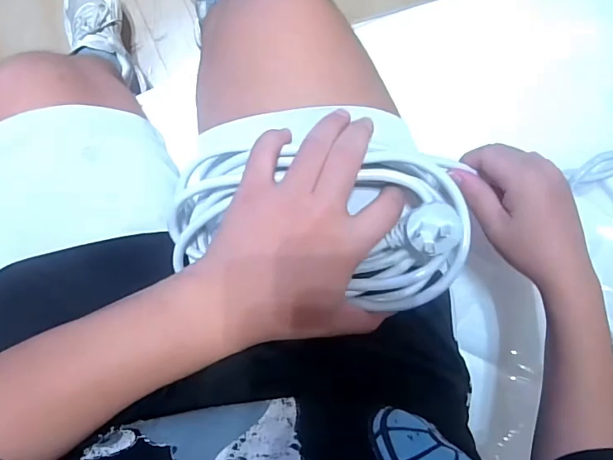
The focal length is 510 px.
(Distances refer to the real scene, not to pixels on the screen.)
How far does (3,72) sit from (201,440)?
33.0 cm

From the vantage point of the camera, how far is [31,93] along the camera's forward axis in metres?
0.35

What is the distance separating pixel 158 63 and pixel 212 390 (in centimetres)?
75.6

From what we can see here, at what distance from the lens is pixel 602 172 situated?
1.297ft

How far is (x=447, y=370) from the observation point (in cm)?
39.1

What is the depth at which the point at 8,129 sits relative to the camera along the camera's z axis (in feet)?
1.10

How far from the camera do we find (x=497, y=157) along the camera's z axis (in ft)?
1.16

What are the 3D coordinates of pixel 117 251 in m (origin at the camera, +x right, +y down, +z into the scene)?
(-0.147, 0.015, 0.379)

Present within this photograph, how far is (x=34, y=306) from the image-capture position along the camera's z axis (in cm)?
37.6

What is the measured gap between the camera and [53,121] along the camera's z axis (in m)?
0.34

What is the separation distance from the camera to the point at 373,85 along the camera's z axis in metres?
0.40

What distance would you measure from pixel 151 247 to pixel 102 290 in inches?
2.20

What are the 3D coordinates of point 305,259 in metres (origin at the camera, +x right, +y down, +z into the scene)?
(-0.001, 0.018, 0.305)

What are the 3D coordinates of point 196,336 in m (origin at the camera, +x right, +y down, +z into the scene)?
(-0.063, 0.061, 0.284)

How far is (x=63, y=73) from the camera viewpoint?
0.37 metres
